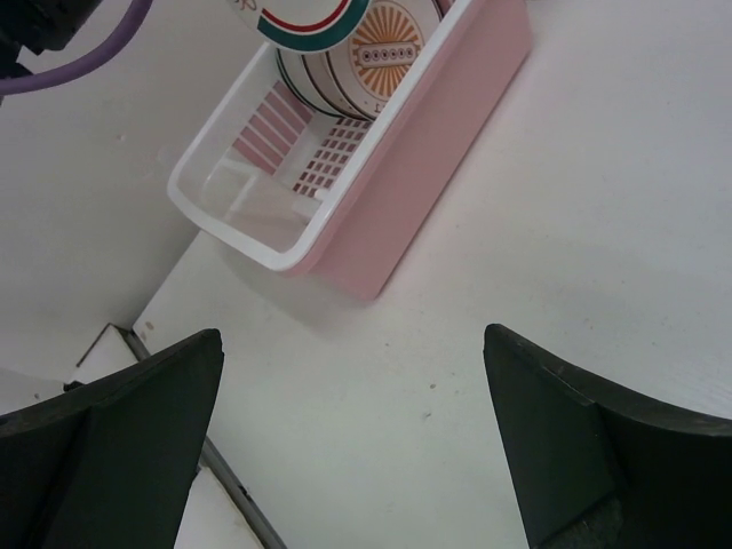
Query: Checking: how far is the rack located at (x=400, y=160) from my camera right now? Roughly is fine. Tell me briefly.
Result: I'd say 43 cm.
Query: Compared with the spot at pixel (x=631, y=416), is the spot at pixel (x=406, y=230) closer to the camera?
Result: Nope
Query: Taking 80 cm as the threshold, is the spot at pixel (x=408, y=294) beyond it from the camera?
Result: Nope
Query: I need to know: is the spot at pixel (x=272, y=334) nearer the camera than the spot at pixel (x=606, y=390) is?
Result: Nope
